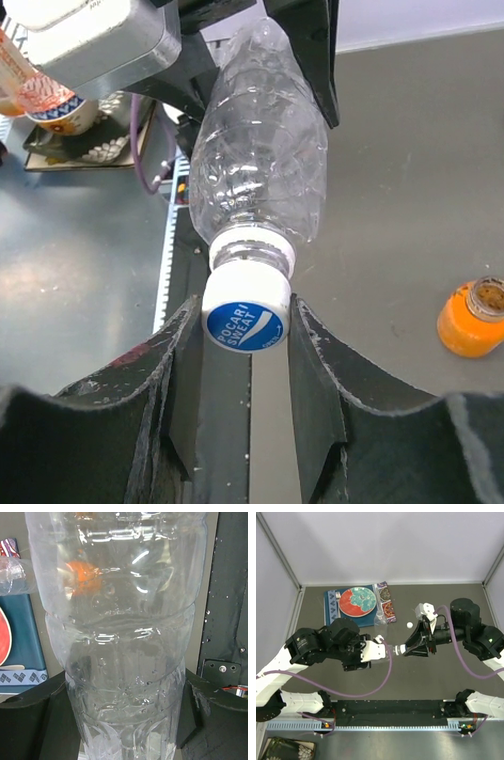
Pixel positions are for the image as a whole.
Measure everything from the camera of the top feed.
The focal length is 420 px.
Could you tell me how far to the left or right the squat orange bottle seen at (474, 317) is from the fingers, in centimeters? 21 cm right, approximately.
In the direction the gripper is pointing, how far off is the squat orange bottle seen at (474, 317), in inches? 5 in or so.
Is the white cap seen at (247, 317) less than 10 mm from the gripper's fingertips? nope
